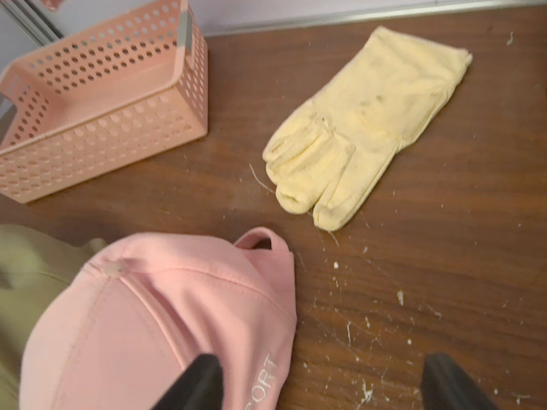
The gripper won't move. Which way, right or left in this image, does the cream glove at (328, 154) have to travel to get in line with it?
Left
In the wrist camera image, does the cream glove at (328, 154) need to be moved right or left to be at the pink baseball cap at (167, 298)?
Left
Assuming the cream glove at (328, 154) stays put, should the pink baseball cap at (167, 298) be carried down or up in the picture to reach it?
Up
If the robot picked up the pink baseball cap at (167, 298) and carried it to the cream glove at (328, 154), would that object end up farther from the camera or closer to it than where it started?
Farther
